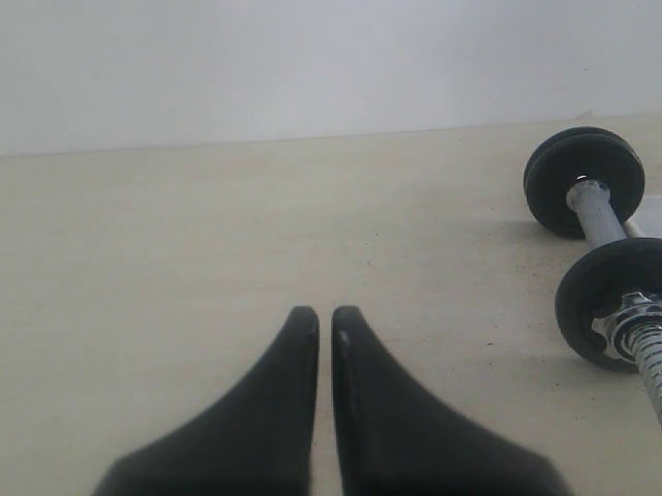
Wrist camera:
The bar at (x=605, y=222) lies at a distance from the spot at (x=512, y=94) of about 31.4 centimetres.
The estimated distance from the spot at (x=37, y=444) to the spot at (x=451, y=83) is 53.0 centimetres.
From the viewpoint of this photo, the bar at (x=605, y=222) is 34.4 centimetres away.
